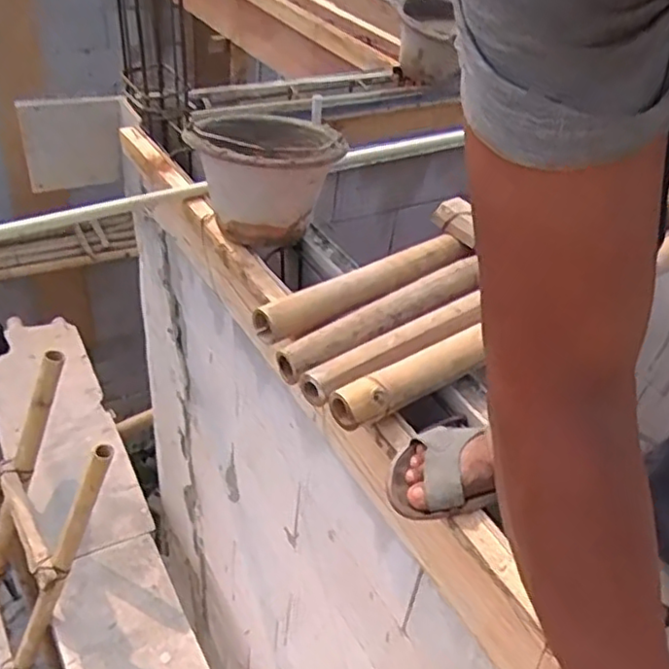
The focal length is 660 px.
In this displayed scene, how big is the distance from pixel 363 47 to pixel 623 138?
6.451ft

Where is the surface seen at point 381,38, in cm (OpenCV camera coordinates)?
(14.6, -91.6, 202.6)

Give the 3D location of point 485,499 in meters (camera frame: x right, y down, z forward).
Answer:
(0.167, 0.182, 0.723)

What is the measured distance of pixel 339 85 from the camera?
1.802 metres

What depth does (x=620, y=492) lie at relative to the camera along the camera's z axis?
1.086 feet

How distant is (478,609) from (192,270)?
890 millimetres

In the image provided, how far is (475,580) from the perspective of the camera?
0.815 m

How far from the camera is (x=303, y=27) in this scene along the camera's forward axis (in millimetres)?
2237

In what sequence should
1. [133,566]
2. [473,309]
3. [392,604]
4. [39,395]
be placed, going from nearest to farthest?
[473,309], [392,604], [39,395], [133,566]

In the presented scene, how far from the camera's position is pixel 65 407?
2.741 m

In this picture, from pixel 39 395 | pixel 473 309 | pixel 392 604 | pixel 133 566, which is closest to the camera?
pixel 473 309

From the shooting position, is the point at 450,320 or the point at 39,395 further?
the point at 39,395

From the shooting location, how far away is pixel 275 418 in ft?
4.019

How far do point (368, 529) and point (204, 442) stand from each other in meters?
0.871

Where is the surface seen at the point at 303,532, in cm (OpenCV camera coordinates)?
(-6.1, 39.7, 131.5)

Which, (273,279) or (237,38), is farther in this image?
(237,38)

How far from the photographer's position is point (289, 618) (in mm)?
1572

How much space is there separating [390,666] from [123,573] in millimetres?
1359

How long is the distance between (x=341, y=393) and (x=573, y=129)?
0.552 m

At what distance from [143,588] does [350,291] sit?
1655mm

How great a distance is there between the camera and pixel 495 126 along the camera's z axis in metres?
0.267

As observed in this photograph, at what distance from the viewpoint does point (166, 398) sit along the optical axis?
1945mm

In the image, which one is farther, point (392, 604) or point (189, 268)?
point (189, 268)
